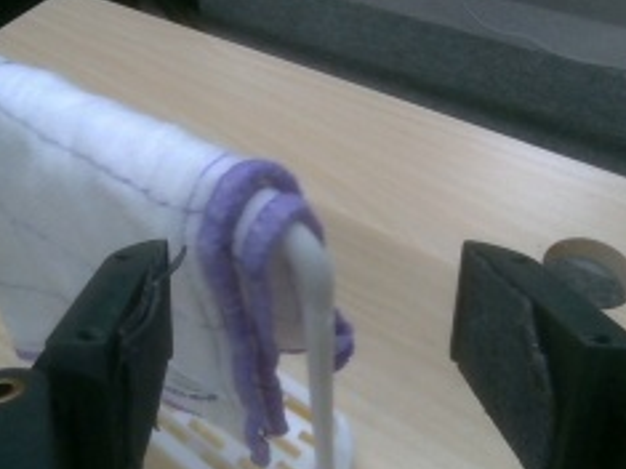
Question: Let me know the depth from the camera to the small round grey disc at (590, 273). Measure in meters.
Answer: ~0.356 m.

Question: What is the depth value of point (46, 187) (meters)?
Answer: ~0.151 m.

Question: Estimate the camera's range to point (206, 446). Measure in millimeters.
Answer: ~271 mm.

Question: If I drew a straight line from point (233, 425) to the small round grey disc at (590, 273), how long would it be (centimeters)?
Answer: ~24.9 cm.

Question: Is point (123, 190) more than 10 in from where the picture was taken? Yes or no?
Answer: No.

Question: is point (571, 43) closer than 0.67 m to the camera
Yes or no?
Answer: No.

